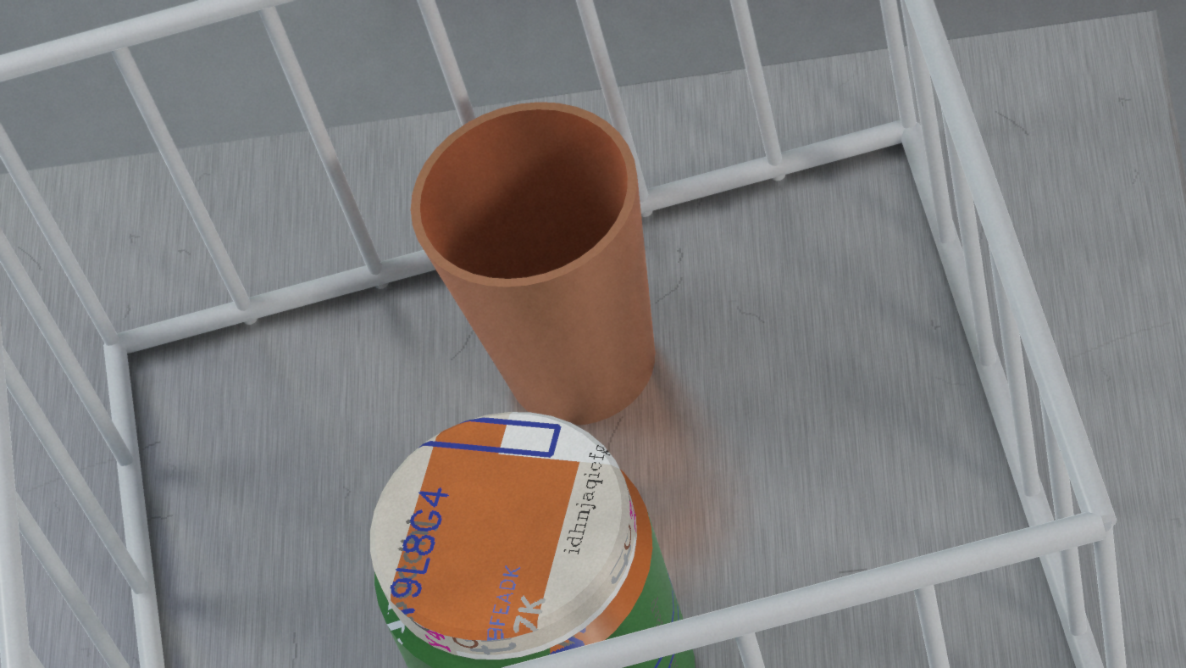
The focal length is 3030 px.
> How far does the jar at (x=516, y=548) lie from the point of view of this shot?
The camera is 85.1 cm from the jar at (x=516, y=548).
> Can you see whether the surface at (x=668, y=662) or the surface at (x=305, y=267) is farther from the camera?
The surface at (x=305, y=267).
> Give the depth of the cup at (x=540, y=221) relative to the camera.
That's 99.1 cm.
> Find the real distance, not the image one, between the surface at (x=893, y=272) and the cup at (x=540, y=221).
I'd say 11.9 cm.
